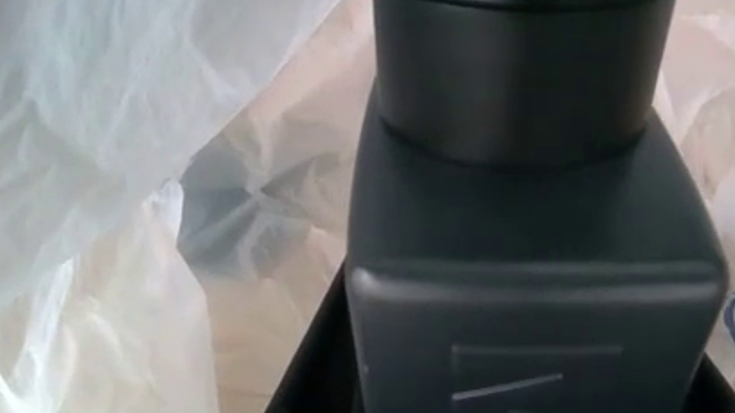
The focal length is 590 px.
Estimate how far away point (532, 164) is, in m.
0.065
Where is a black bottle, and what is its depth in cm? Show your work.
Location: (540, 277)
Edge pixels: (351, 228), (712, 228)
Size in the image = 712 - 351 = 361 px
Real size: about 3.7 cm
Distance = focal length * real size / size in the image = 590 * 3.7 / 361 = 6.0 cm
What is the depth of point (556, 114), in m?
0.061
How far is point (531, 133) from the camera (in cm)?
6.2
